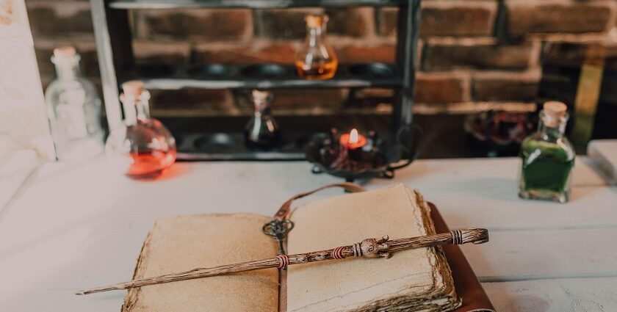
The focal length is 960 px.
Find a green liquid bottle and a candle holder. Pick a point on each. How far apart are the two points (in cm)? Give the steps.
Green liquid bottle: pixel (547, 158), depth ≈ 96.6 cm
Candle holder: pixel (364, 155), depth ≈ 103.0 cm
Offset in the image plane ≈ 18.0 cm
Depth offset = 103.0 − 96.6 = 6.4 cm
Straight-line distance = √(offset in the image plane² + depth offset²) = √(18.0² + 6.4²) = 19.1 cm
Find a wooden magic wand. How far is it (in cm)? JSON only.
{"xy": [307, 258], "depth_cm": 81.9}
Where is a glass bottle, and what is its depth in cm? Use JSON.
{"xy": [73, 109], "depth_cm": 111.4}
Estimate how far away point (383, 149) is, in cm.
106.1
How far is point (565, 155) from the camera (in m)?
0.959
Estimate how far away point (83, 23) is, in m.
1.218
